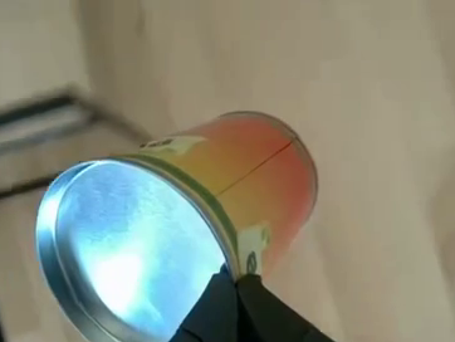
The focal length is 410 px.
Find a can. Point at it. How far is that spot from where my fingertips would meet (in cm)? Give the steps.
Where the fingertips would meet: pixel (237, 294), depth ≈ 10.9 cm
Can: pixel (243, 171), depth ≈ 12.7 cm
Ahead = object depth − fingertip depth = 12.7 − 10.9 = 1.8 cm
Right of the fingertips ≈ 0.4 cm
Down from the fingertips ≈ -3.5 cm
Distance = √(ahead² + right² + down²) = √(1.8² + 0.4² + (-3.5)²) = 4.0 cm
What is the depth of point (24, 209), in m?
0.424
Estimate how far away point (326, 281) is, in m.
0.362
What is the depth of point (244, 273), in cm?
10.8
